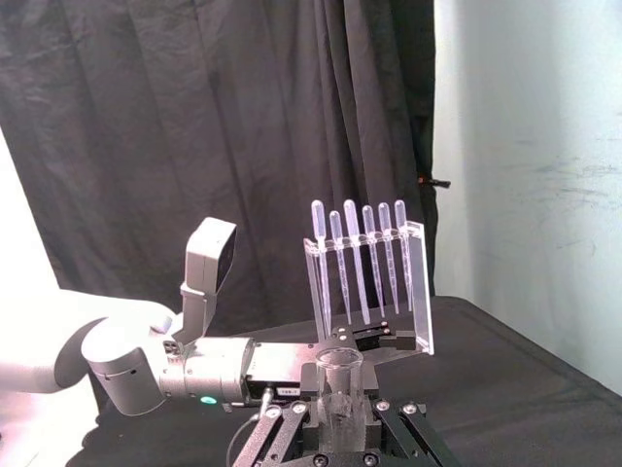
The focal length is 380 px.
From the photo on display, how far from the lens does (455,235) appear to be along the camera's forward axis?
1.282 meters

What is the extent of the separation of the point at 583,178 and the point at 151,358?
2.647 feet

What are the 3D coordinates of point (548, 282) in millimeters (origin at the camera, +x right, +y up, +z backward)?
(544, -100, -884)

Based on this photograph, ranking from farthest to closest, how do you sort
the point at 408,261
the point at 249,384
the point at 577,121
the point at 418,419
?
1. the point at 577,121
2. the point at 408,261
3. the point at 249,384
4. the point at 418,419

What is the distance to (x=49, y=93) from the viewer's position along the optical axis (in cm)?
105.6

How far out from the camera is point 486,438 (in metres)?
0.386

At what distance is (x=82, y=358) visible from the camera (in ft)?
1.230

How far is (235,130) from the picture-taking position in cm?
111.6

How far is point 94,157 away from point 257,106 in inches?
19.30

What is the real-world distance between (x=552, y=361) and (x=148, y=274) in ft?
3.482

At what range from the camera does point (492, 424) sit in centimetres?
40.2

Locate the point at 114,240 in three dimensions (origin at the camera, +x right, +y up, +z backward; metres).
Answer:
(-0.601, -0.003, -1.140)

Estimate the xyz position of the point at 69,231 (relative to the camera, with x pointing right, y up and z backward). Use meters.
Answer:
(-0.727, 0.026, -1.124)

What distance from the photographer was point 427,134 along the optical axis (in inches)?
42.43

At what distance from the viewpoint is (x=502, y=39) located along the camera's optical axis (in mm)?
885

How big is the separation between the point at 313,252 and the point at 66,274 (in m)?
0.992

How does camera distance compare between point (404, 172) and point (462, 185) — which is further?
point (462, 185)

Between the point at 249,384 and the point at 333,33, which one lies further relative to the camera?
the point at 333,33

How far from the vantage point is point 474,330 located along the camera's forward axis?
606 millimetres

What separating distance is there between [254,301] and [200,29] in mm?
804

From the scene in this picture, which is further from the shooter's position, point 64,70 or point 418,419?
point 64,70

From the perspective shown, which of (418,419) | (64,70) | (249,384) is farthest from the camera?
(64,70)

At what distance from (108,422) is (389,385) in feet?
1.274
